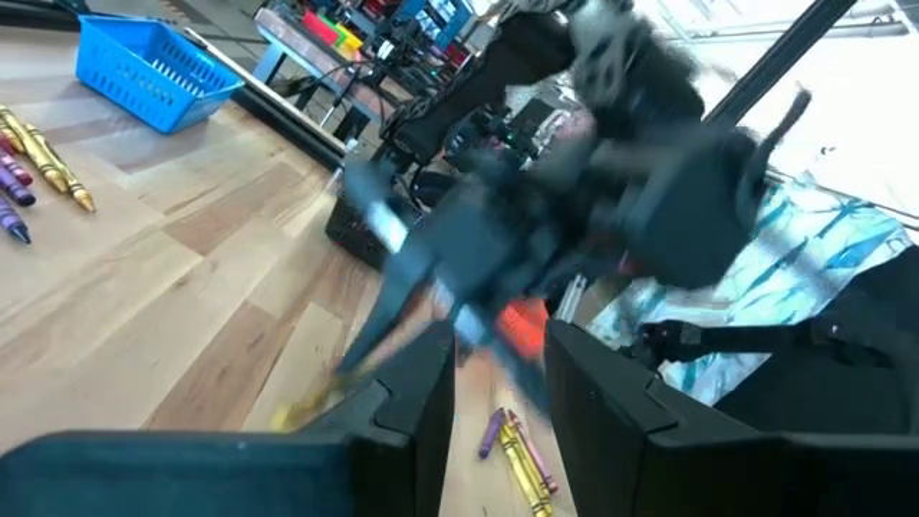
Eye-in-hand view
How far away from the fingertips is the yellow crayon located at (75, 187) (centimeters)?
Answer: Around 36.2 centimeters to the yellow crayon located at (75, 187).
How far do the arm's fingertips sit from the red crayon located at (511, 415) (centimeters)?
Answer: approx 41.3 centimeters
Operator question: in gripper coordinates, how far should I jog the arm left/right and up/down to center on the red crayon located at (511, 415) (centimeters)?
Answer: To center the red crayon located at (511, 415) on the tool axis, the gripper moves 4.0 centimeters to the right and 26.7 centimeters down.
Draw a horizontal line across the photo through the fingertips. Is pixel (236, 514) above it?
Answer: No.
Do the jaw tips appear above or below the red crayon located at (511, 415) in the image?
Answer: The jaw tips appear above the red crayon located at (511, 415) in the image.
